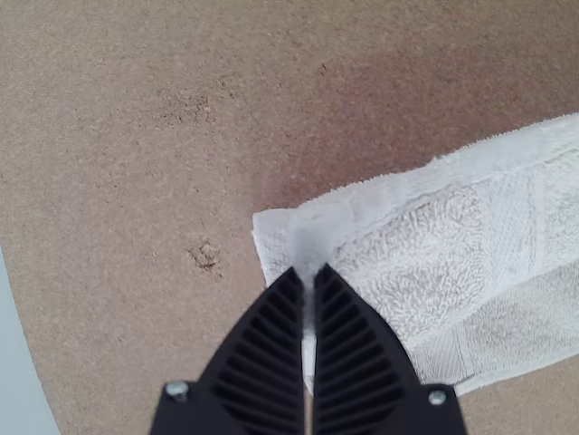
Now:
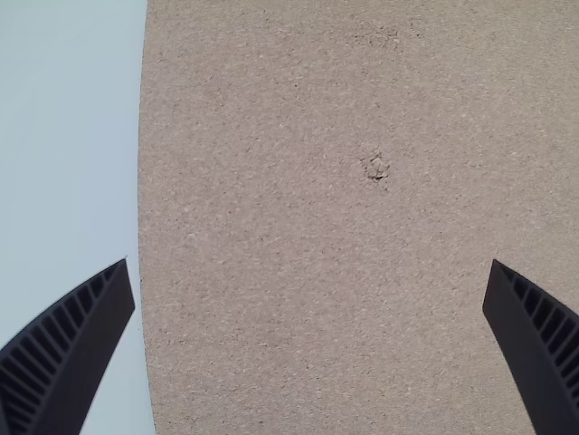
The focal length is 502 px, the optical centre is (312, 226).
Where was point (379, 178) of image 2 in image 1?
[211, 265]
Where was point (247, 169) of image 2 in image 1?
[92, 278]
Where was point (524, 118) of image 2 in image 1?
[368, 160]
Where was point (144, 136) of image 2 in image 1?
[7, 258]
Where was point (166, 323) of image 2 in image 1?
[70, 417]
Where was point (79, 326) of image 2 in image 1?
on the gripper
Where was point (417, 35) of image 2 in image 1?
[230, 96]
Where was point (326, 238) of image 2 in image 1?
[175, 332]
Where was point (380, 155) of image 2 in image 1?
[208, 241]
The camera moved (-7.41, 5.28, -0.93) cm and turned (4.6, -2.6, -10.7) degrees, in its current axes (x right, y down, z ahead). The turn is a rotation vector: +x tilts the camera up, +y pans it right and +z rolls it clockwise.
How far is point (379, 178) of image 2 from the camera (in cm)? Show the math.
Same point in image 1: (211, 265)
Lens distortion: small
Without the rotation = (211, 265) rotated by (-4.6, 2.6, 10.7) degrees = (224, 288)
Disparity in x = 224 - 379 = -155 px
Pixels from centre = 224 - 312 = -88 px
Depth = (focal length × move right - pixels from centre × move ahead) / disparity = (502 × (-7.41) - (-88) × (-0.93)) / (-155) = (-3719.82 - 81.84) / (-155) = -3801.66 / (-155) = 24.5 cm
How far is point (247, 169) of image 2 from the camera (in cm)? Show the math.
Same point in image 1: (92, 278)
Lens distortion: too large to triangulate
Depth by eye ≈ 24.3 cm
